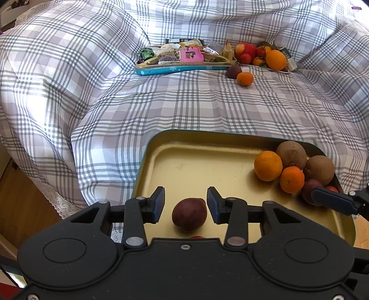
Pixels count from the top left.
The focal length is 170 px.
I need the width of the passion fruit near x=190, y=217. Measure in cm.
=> around 4.0 cm
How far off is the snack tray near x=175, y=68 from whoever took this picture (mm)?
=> around 430 mm
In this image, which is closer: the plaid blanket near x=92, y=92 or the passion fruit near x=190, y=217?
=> the passion fruit
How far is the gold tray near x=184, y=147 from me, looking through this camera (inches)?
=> around 10.7 in
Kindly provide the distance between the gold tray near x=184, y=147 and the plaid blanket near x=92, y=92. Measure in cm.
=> around 31.6 cm
